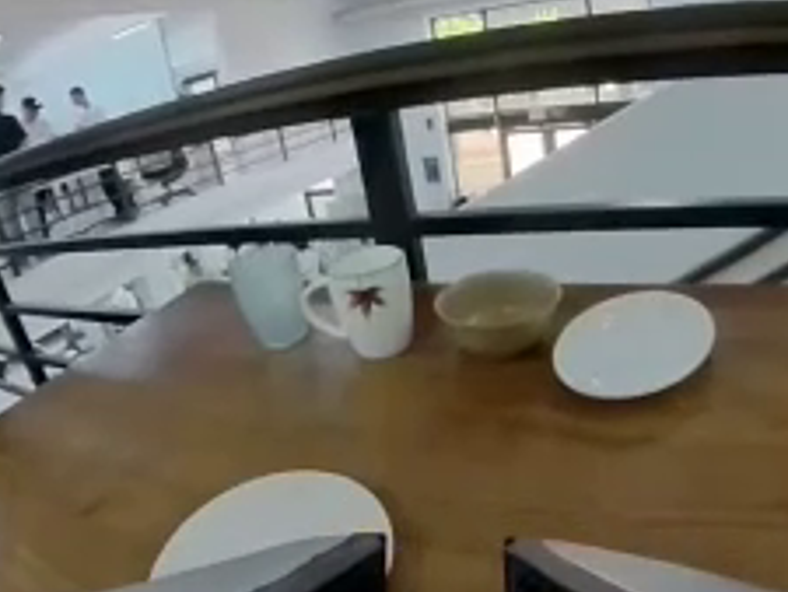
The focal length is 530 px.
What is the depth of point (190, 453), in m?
0.406
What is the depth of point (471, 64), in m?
0.578
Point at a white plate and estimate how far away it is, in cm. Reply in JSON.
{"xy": [635, 345], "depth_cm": 44.1}
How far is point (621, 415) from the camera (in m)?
0.374
